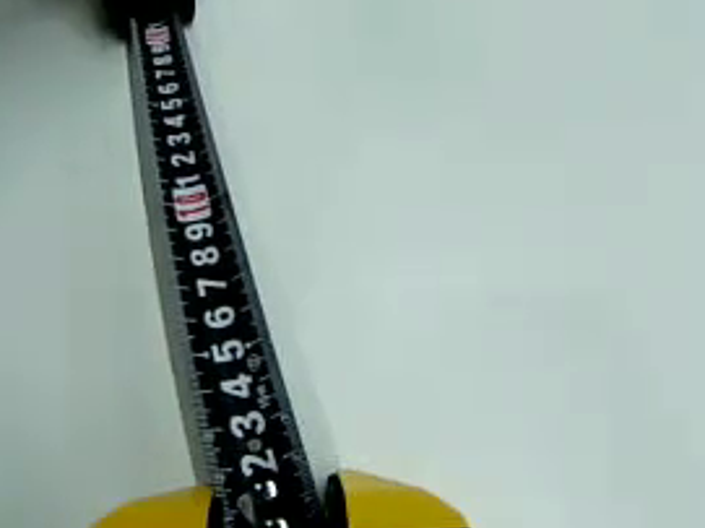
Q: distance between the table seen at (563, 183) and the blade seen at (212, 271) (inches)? about 4.9in
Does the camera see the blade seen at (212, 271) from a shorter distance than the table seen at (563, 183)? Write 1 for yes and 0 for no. 1
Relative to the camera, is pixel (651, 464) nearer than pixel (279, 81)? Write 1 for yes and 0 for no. 1
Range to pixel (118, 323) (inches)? about 6.0in
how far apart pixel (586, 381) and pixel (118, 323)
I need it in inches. about 5.4in
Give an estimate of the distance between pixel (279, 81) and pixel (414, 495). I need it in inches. about 6.6in
